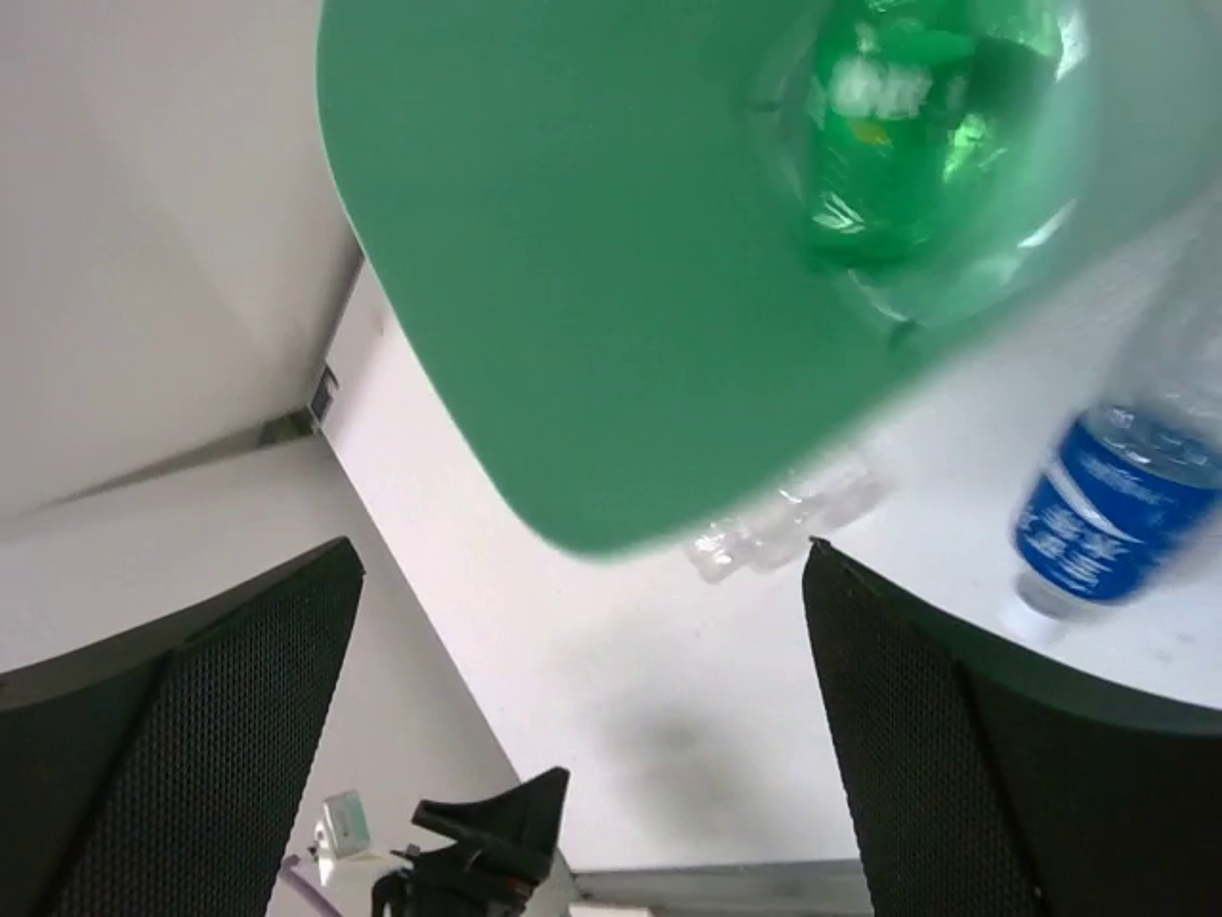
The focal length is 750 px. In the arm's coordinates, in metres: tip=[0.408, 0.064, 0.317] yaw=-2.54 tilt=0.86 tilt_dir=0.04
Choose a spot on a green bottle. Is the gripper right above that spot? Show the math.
Green bottle: pixel (898, 115)
Going straight down, the gripper lands at: (1065, 294)
Gap right in the picture ≈ -0.073 m
Gap up in the picture ≈ 0.073 m
Picture right, in the arm's axes = (cos(yaw), sin(yaw)) = (cos(-2.54), sin(-2.54)) = (-0.824, -0.566)
Picture up, in the arm's axes = (-sin(yaw), cos(yaw)) = (0.566, -0.824)
Move = gap right · picture right + gap up · picture up = -0.073 · (-0.824, -0.566) + 0.073 · (0.566, -0.824) = (0.101, -0.019) m
Goal = tip + move = (0.408, 0.064) + (0.101, -0.019) = (0.509, 0.045) m
Distance to move = √(0.101² + (-0.019)²) = 0.103 m
Lined up (within 0.02 m)? 0.103 ≥ 0.02, so no
